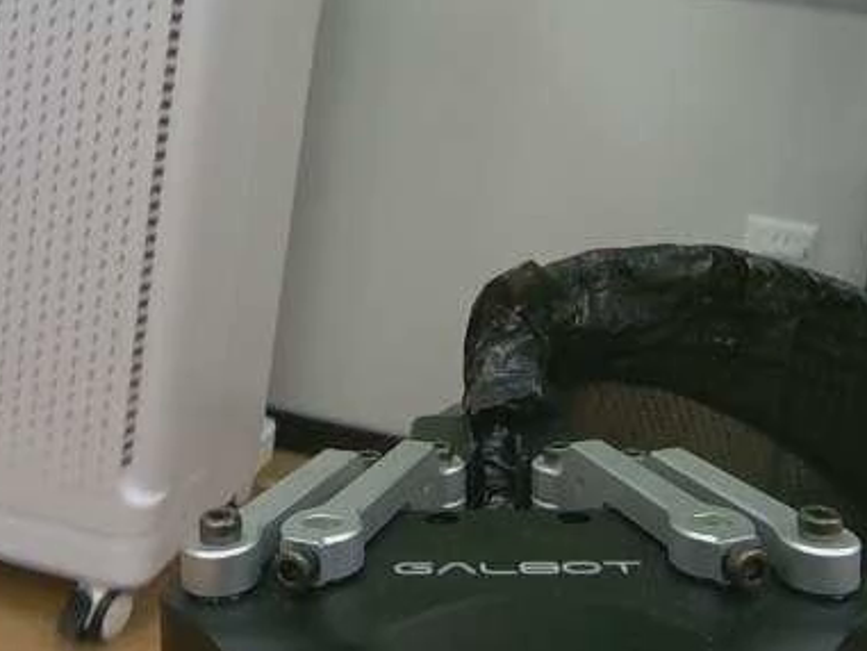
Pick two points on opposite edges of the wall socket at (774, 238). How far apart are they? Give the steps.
Real size ~ 8.5 cm
Endpoints: (744, 233), (813, 245)
Size in the image = sqrt((813 - 744)**2 + (245 - 233)**2) = 70 px
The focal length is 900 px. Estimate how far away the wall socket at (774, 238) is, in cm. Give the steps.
Depth = focal length * real size / size in the image = 900 * 8.5 / 70 = 109.3 cm
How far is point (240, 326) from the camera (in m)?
0.898
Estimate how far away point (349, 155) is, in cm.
119.5
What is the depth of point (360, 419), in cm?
123.9
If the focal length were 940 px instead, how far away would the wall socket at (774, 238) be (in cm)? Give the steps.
Depth = focal length * real size / size in the image = 940 * 8.5 / 70 = 114.1 cm
